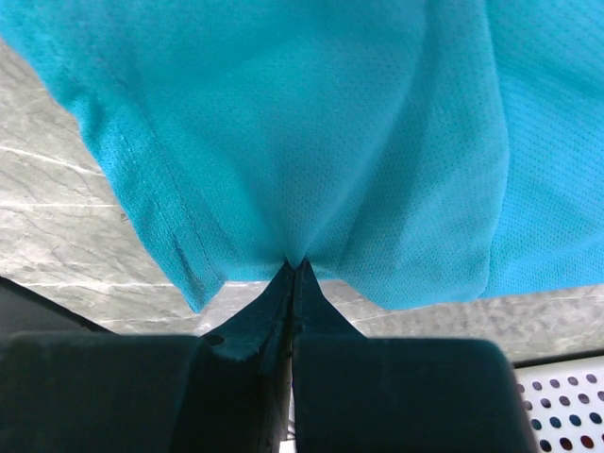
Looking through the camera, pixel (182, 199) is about 0.116 metres away.
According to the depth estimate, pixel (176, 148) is 0.101 metres from the camera.
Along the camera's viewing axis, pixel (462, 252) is 0.133 metres out.
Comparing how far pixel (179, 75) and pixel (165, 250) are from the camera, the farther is pixel (165, 250).
